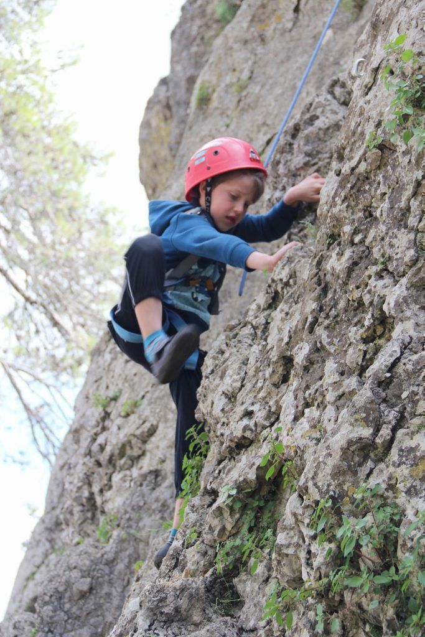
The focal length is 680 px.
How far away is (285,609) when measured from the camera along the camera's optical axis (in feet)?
7.70

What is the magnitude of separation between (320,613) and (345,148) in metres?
2.34

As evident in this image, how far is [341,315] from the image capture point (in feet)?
9.38

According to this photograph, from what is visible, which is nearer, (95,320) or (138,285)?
(138,285)

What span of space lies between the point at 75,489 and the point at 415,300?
428cm

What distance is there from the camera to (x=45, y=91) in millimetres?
12141

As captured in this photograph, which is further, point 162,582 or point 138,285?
point 138,285

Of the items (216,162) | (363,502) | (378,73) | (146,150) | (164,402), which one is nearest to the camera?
(363,502)

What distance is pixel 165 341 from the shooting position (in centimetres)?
351

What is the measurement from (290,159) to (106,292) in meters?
7.40

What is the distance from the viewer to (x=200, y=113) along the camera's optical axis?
8242 mm

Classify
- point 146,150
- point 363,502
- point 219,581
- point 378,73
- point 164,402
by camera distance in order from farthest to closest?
point 146,150 → point 164,402 → point 378,73 → point 219,581 → point 363,502

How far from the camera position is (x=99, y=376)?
6.90 meters

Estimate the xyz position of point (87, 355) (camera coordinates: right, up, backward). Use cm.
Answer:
(-209, -62, -1136)

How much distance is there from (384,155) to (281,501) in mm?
1596

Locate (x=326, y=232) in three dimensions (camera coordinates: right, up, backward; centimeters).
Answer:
(56, 42, -330)

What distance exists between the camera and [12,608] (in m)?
5.79

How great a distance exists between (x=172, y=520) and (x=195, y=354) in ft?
4.03

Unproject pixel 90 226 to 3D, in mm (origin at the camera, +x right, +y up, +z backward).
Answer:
(-2236, 1683, -12477)

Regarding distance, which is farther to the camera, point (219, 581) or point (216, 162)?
point (216, 162)

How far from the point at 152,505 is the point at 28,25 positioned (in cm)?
996

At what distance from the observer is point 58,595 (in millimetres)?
4512

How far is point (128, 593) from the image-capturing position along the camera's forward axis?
405 centimetres
